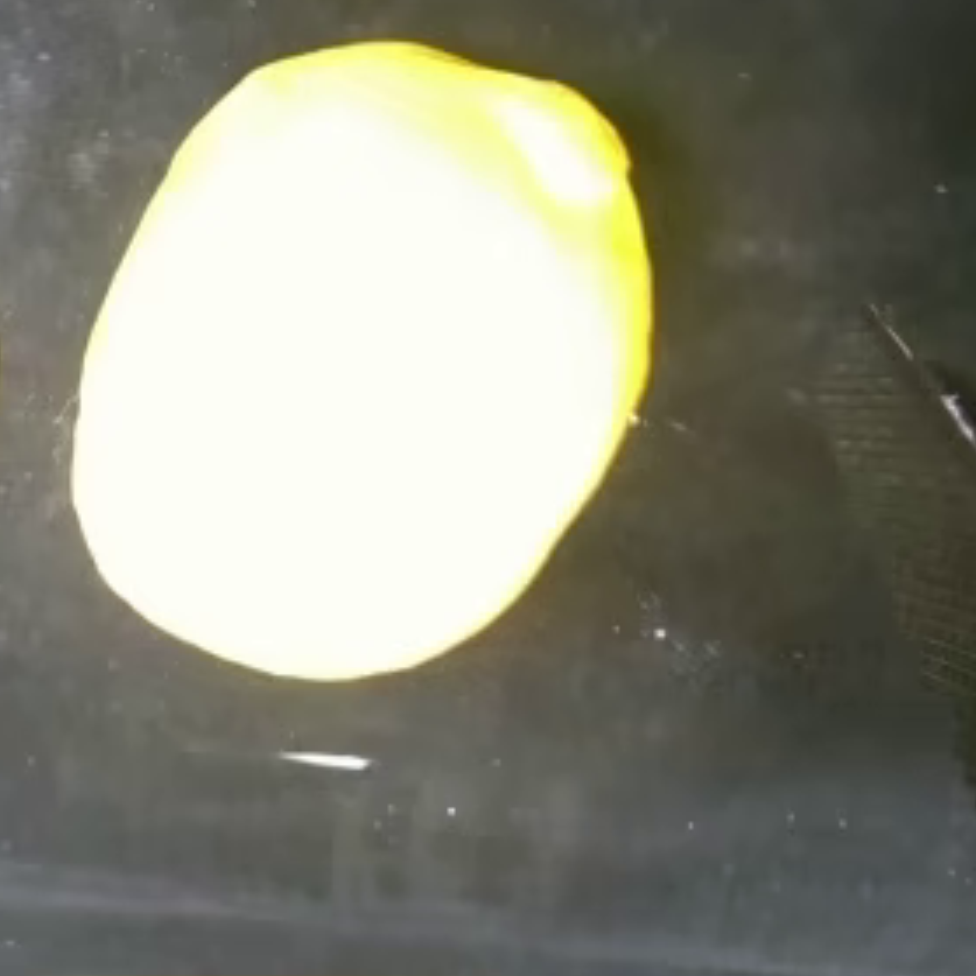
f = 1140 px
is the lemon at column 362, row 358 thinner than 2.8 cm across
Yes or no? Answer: no
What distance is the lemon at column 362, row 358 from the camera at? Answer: 11.2 cm
